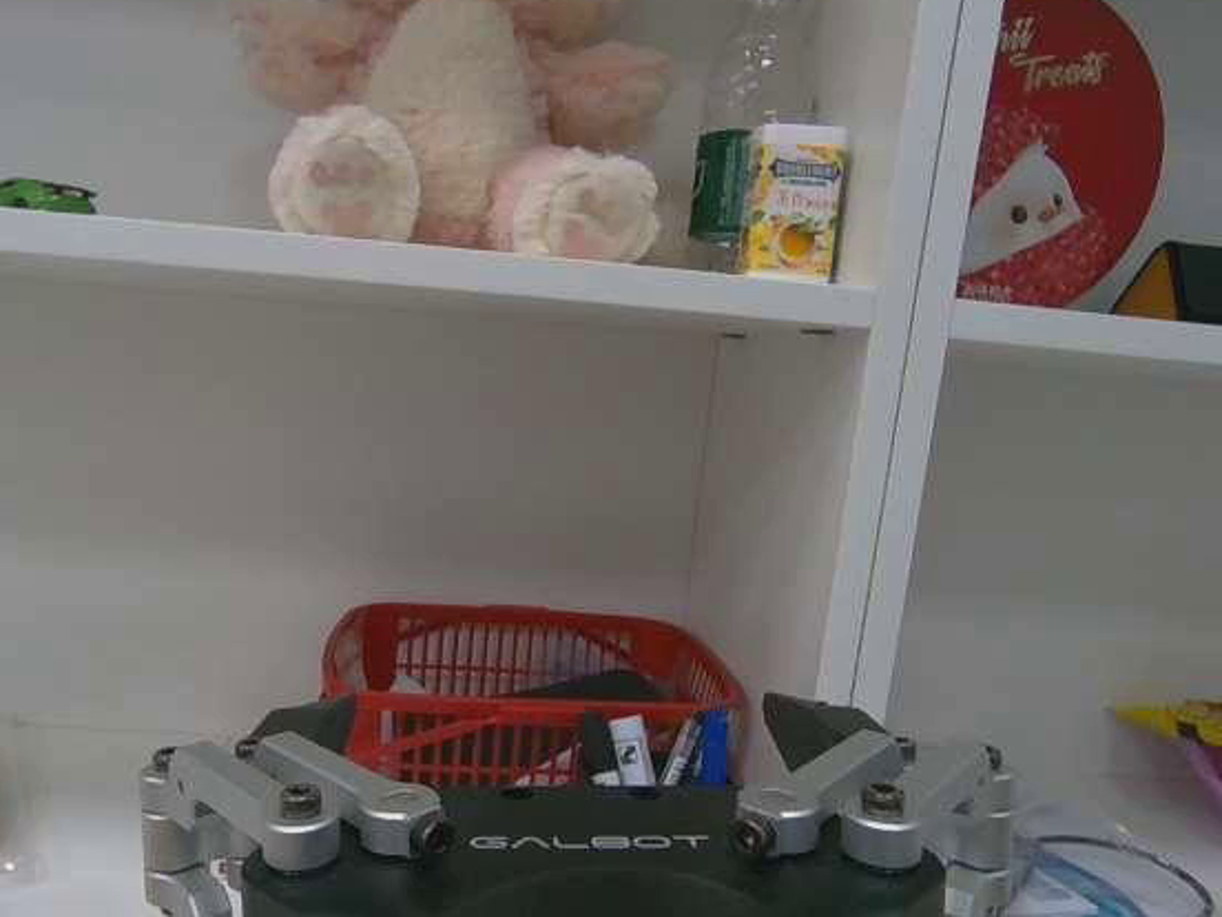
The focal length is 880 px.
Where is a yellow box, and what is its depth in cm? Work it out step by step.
Position in the image: (795, 198)
Edge pixels: (746, 196), (839, 205)
Apparent size = √((839 - 746)² + (205 - 196)²) = 93 px
True size ≈ 4.5 cm
Depth = focal length · true size / apparent size = 880 · 4.5 / 93 = 42.6 cm
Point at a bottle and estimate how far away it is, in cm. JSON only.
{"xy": [731, 120], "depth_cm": 47.2}
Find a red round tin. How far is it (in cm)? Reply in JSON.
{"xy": [1063, 145], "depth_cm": 55.2}
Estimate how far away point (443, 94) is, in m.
0.472
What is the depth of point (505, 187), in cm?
45.6
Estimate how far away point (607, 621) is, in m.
0.659
